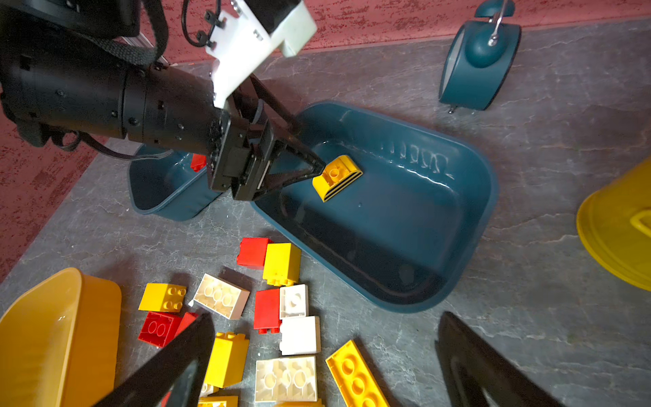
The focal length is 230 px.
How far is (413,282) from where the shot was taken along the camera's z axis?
23.6 centimetres

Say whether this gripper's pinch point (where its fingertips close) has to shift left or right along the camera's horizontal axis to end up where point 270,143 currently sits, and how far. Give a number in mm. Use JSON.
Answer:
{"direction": "left", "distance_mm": 36}

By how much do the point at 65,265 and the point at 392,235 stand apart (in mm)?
606

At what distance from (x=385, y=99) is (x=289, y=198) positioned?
0.674ft

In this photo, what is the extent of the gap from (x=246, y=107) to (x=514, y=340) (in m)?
0.294

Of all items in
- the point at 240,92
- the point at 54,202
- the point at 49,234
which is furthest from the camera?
the point at 54,202

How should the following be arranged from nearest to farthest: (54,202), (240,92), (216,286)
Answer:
1. (240,92)
2. (216,286)
3. (54,202)

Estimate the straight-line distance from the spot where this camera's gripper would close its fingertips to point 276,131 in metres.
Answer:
0.128

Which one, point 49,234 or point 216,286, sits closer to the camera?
point 216,286

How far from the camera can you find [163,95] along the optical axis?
155mm

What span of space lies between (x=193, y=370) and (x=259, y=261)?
193mm

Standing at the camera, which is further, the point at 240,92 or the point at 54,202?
the point at 54,202

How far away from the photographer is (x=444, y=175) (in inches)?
10.11

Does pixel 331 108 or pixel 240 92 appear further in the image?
pixel 331 108

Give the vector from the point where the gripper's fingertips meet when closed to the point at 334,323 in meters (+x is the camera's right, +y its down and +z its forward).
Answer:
(0.015, 0.078, 0.154)

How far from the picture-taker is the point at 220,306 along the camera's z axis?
0.916 feet

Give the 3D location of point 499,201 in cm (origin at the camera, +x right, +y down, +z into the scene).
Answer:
(19.1, 0.5, 24.4)

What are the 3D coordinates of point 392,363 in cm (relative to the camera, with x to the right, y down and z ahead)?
(6.8, 14.8, 21.7)

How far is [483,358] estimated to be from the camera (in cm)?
6.9

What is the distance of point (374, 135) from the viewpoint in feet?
0.936

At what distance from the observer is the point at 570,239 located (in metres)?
0.212

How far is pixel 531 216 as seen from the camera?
23.0 cm

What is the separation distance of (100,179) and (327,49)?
0.579 metres

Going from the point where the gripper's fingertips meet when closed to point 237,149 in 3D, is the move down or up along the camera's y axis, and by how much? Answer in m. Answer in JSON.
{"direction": "up", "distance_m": 0.083}

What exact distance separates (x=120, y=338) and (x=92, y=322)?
1.96 inches

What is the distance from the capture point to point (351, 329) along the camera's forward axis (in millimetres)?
240

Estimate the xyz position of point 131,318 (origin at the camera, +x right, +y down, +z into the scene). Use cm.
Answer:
(-28.1, 16.9, 33.8)
